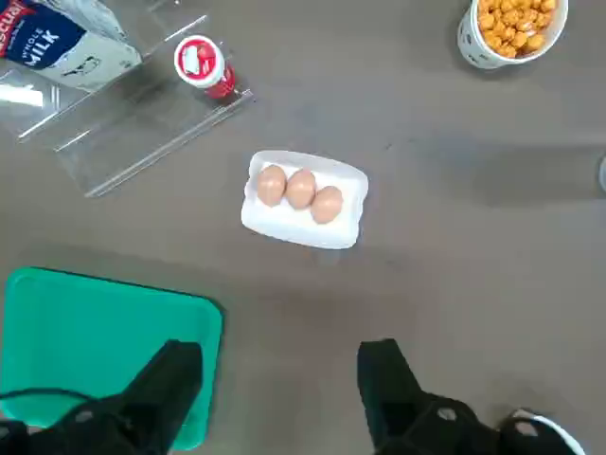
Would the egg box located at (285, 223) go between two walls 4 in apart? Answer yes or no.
No

